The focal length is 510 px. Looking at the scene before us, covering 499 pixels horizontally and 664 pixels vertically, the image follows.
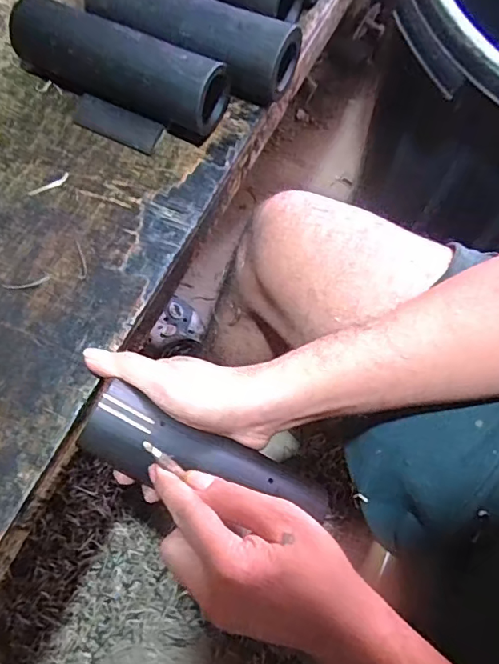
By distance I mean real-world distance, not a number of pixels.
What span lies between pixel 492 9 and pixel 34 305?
31.54 inches

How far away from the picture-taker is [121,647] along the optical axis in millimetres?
749

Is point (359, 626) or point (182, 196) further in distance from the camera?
point (182, 196)

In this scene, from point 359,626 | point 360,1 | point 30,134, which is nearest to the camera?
point 359,626

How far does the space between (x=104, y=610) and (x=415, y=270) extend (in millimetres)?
685

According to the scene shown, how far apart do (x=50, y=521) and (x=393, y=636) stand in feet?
2.131

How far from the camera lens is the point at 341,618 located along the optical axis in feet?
0.890

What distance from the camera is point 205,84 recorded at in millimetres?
390

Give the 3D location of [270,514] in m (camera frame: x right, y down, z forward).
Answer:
(0.012, 0.108, 0.295)

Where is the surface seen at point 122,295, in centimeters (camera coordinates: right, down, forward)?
(-9.6, -2.7, 38.3)

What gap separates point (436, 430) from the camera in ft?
1.297

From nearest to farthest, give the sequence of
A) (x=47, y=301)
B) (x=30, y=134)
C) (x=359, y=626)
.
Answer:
(x=359, y=626) < (x=47, y=301) < (x=30, y=134)

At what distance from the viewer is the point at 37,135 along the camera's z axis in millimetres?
436

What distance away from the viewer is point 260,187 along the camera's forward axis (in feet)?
3.368

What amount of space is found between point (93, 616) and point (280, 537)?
622 mm

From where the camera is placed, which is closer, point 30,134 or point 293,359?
point 293,359

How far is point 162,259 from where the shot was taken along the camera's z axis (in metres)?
0.396

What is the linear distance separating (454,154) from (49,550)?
77.7 cm

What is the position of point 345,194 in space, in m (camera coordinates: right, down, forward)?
(0.189, -0.271, 1.042)

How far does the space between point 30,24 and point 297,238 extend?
0.893ft

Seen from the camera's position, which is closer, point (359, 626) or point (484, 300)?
point (359, 626)

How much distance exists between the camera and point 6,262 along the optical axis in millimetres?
391

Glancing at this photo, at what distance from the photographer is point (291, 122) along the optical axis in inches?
42.10
